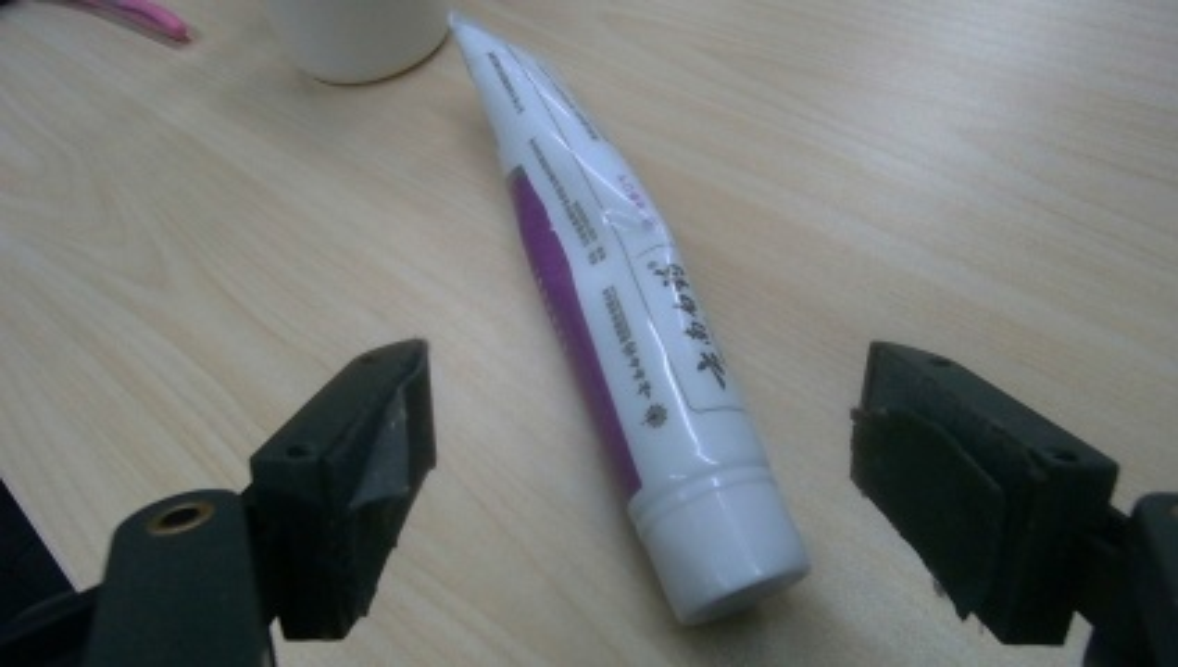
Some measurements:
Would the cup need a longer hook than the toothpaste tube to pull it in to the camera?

yes

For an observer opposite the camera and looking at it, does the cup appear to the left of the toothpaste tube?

no

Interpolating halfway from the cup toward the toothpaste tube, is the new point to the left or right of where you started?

right

